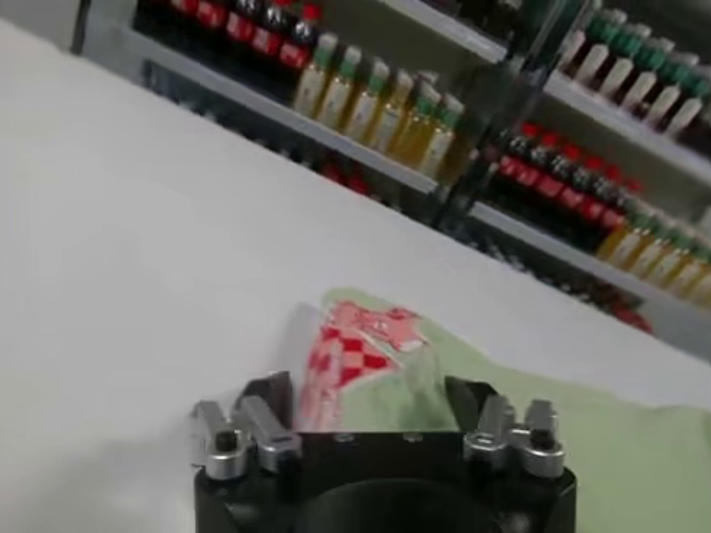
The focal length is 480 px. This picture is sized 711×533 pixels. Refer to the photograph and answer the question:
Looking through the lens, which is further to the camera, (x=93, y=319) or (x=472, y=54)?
(x=472, y=54)

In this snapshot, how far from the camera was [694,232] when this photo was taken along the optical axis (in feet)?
4.51

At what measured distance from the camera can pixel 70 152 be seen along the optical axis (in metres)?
0.33

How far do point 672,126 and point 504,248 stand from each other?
1.785 feet

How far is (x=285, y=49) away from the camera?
115.7 cm

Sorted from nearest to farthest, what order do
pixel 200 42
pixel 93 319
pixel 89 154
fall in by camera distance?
pixel 93 319
pixel 89 154
pixel 200 42

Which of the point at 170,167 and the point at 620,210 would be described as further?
the point at 620,210

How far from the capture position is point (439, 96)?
4.035 ft

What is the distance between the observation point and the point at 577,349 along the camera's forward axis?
1.491 ft

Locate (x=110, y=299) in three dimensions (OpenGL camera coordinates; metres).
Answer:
(-0.121, -0.016, -0.231)

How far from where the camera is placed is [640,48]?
47.70 inches

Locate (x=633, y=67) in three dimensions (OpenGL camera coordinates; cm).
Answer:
(69.8, 50.0, -122.4)

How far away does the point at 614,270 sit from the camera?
4.476ft

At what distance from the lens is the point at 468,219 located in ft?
5.07

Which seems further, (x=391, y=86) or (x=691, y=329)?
(x=691, y=329)

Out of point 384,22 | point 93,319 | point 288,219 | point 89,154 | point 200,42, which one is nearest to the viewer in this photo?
point 93,319

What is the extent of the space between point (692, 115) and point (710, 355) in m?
0.71

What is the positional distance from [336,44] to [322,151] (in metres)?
0.32

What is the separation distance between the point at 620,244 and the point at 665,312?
52.0cm

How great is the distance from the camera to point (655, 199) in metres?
1.66

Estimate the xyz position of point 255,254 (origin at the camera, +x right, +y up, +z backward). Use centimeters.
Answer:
(-7.0, 0.9, -33.3)

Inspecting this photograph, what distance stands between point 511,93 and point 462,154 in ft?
0.57

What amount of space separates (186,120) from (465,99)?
1.01 metres
